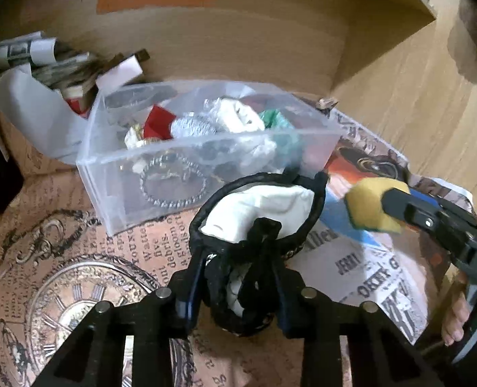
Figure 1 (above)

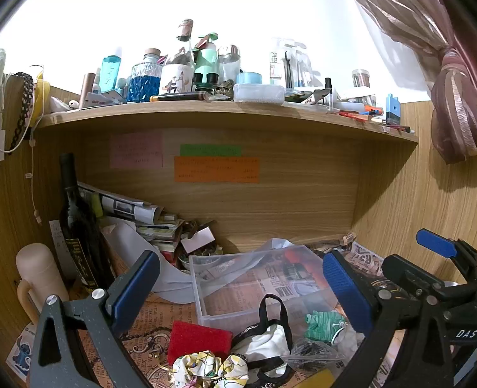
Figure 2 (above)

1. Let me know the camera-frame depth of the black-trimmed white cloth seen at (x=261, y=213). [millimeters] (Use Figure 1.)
134 millimeters
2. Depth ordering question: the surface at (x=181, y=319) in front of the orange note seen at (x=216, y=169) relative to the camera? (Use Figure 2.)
Yes
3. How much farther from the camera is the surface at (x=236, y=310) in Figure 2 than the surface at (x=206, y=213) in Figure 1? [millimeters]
175 millimeters
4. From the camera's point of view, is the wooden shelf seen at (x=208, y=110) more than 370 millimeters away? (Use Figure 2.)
No
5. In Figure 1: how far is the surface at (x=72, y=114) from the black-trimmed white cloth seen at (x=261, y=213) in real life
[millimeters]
283 millimeters
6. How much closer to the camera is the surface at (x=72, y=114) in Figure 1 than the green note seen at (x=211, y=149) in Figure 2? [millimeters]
242 millimeters
